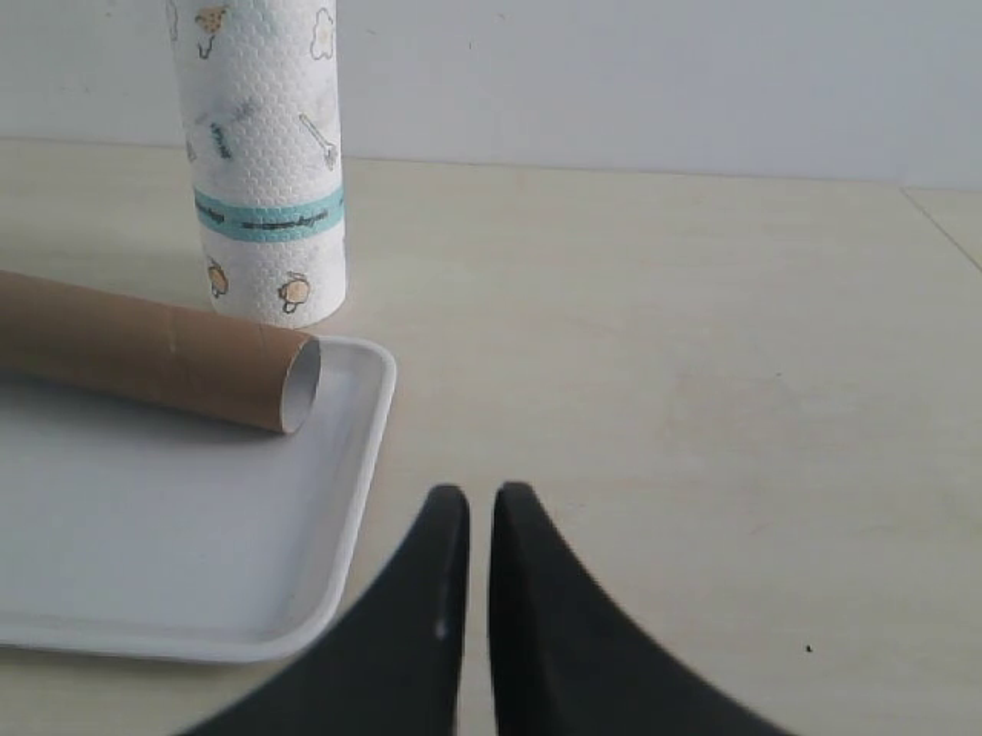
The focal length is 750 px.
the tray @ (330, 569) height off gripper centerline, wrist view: down 126 millimetres
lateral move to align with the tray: left 62 millimetres
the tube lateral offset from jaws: left 153 millimetres
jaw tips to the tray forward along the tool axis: 157 millimetres
